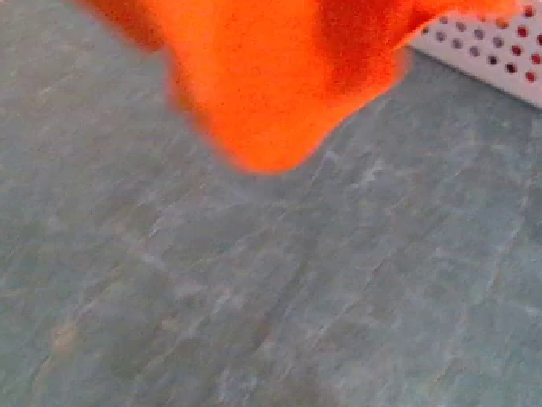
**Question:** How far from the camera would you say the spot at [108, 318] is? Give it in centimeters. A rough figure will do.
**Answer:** 32

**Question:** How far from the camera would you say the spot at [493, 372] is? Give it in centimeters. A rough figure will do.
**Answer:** 31

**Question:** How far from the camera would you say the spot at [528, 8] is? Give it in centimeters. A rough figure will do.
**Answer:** 40

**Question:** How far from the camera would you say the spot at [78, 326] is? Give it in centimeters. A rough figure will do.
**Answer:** 32

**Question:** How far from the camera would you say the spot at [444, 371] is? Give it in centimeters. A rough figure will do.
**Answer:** 31

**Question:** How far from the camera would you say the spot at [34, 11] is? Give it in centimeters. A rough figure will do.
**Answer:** 53

